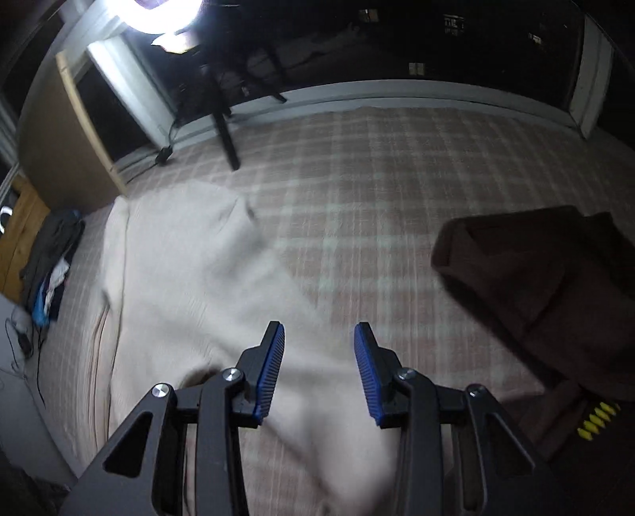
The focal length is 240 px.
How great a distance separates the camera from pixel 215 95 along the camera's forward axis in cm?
24.3

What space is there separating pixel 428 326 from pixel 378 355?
0.093 metres

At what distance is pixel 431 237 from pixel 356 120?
0.217 m

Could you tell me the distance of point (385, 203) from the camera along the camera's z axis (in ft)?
0.733

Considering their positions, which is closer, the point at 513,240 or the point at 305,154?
the point at 513,240

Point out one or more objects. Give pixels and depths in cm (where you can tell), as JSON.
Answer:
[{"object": "brown garment", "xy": [543, 278]}, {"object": "wooden panel", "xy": [59, 143]}, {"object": "plaid blanket", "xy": [376, 190], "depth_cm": 23.3}, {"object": "cream garment", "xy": [186, 278], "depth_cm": 22.6}]

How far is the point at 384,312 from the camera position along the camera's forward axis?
176 millimetres

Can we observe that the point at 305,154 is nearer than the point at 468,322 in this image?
No

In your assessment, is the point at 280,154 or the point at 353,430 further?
the point at 280,154

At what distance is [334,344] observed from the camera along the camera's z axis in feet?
0.561

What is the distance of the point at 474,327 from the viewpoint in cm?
15.0

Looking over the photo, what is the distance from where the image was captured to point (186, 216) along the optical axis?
0.279 meters

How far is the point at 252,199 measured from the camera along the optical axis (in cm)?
26.8

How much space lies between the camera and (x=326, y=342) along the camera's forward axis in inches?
6.79

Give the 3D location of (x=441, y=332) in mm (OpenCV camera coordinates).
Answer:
(92, 51, 157)

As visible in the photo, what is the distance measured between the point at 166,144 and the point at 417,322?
0.572 meters

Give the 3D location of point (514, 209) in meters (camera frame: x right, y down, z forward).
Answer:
(0.205, -0.055, 0.184)

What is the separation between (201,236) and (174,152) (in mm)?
319
